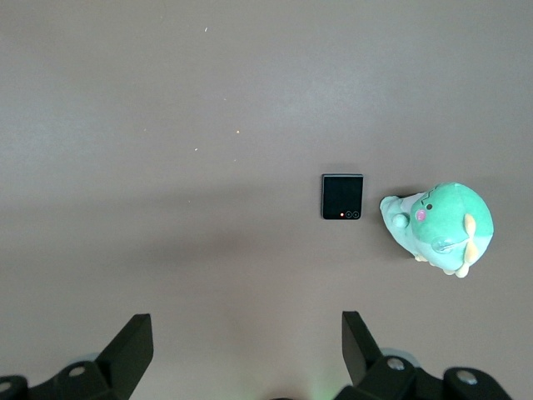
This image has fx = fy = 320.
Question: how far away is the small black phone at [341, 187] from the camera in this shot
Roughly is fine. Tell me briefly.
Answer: The depth of the small black phone at [341, 187] is 58 centimeters.

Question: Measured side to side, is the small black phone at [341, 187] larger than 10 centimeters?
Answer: No

